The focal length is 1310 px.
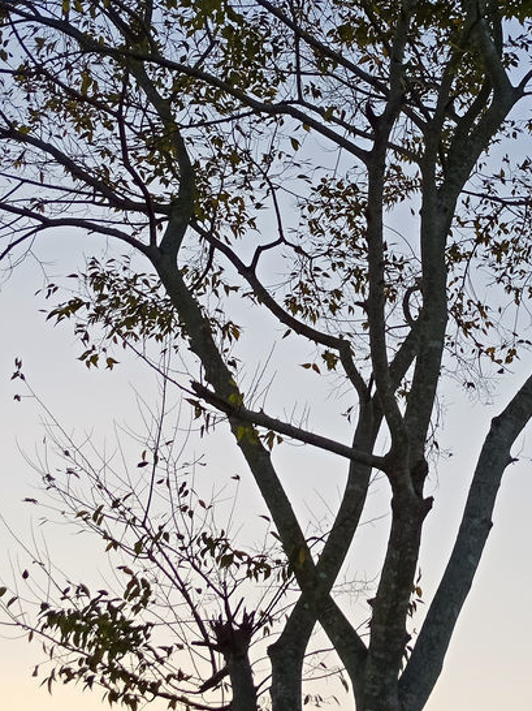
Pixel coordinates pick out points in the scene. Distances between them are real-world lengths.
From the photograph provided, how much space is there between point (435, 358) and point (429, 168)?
169cm

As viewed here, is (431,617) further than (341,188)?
No

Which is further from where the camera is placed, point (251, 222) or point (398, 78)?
point (251, 222)

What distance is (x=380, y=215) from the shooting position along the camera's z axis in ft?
33.4

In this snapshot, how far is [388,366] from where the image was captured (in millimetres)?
9214

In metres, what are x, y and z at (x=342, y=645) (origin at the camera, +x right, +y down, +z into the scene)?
(0.57, 2.11, 9.68)

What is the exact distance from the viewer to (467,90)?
11728mm

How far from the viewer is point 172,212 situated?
1085 centimetres

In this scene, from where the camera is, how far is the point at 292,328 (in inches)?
391

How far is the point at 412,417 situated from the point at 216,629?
245cm

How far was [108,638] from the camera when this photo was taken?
10.1 m

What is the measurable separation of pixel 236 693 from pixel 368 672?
1811 millimetres

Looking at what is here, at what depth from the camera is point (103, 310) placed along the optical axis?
39.6ft

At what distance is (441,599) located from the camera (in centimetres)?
975

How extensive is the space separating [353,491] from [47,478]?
8.26 ft

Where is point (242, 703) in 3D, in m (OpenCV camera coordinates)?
(-0.17, 2.73, 10.54)

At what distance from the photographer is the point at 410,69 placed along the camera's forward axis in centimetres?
1154

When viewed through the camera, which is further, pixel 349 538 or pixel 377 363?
pixel 349 538

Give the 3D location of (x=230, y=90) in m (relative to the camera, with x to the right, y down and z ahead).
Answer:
(-0.28, -2.16, 10.66)

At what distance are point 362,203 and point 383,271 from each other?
290 centimetres

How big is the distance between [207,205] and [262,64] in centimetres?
135
